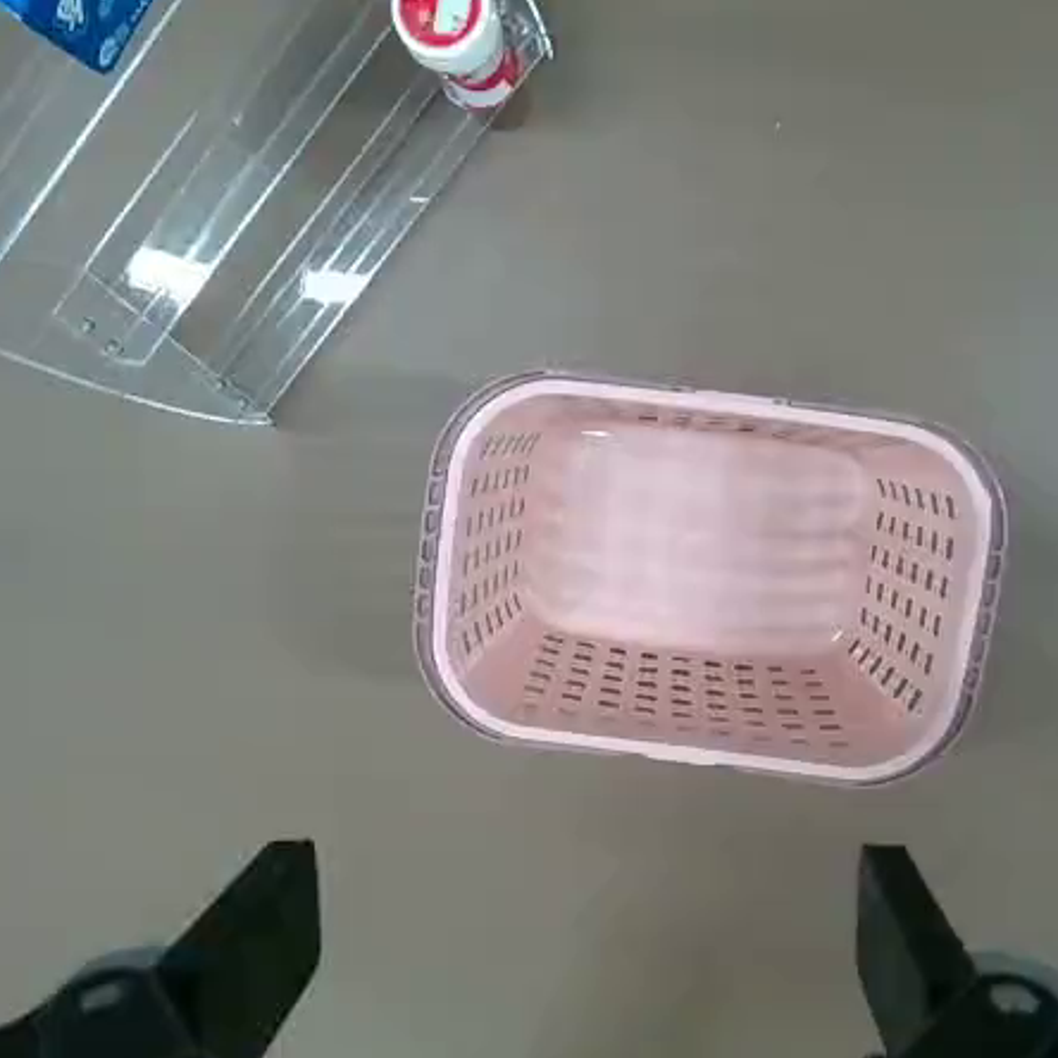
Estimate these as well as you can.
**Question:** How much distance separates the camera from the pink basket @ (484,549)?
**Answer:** 54.4 cm.

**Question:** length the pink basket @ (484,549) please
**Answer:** I'd say 30.0 cm.

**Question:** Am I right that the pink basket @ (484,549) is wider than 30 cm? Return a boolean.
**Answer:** False

